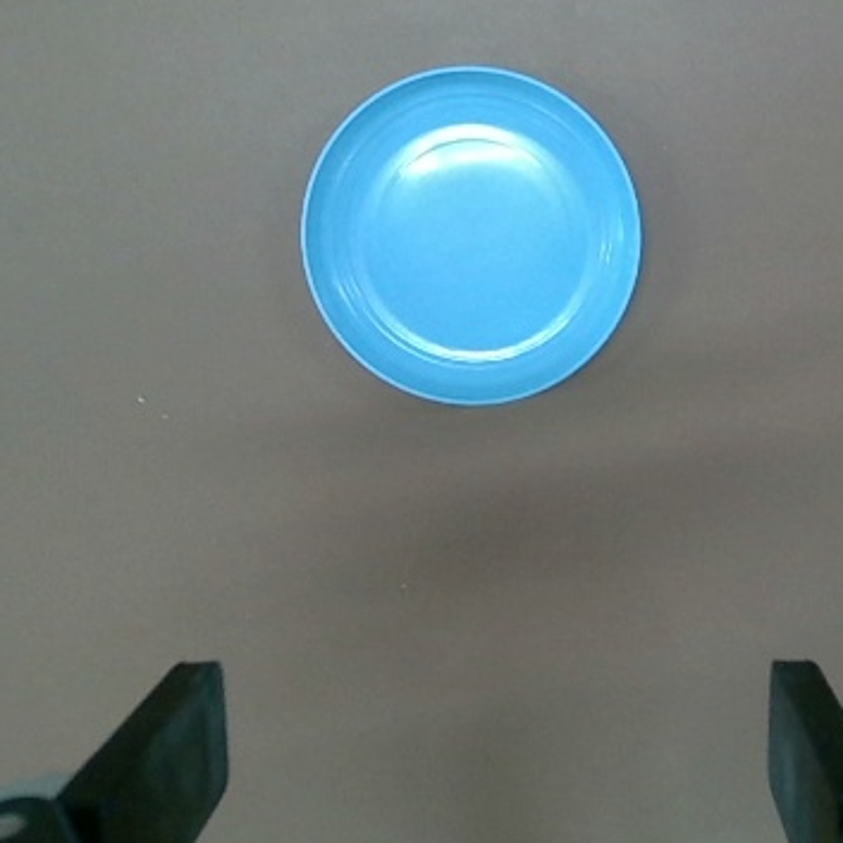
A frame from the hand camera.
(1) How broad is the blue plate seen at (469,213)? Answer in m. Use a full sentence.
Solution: The width of the blue plate seen at (469,213) is 0.196 meters.
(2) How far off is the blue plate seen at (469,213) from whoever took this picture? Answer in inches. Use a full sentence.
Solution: The camera is separated from the blue plate seen at (469,213) by 21.9 inches.
